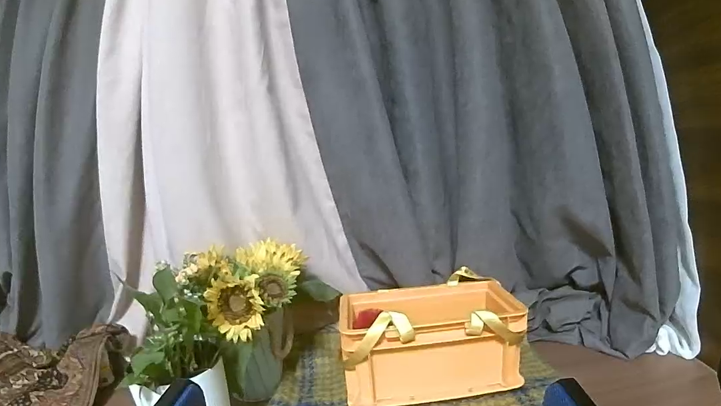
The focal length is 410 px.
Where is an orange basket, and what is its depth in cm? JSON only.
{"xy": [447, 342], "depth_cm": 60.3}
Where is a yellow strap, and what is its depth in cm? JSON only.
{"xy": [480, 321], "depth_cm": 58.0}
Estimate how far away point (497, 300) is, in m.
0.700
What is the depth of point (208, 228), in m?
0.726
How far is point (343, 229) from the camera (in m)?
0.849
